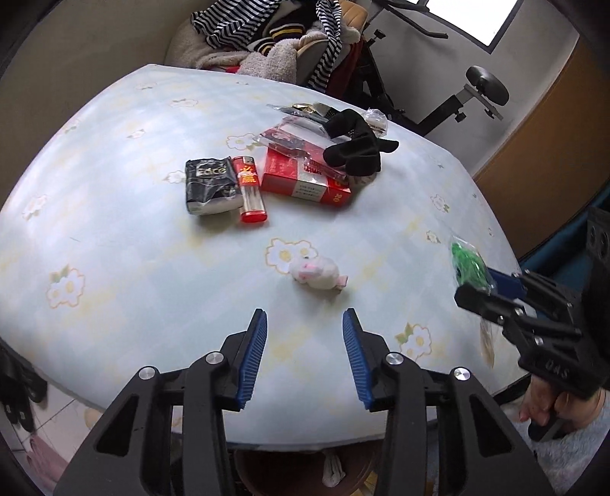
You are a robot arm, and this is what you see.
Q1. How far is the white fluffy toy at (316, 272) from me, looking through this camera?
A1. 16.5 cm

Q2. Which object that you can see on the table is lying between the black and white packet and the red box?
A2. A small red and clear tube

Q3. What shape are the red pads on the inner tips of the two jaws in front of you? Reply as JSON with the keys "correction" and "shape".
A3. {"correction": "The pads are blue, not red.", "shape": "long and narrow"}

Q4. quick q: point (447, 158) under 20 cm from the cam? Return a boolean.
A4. False

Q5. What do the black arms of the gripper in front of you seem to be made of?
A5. They seem to be made of hard plastic.

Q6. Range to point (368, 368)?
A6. 7.4 cm

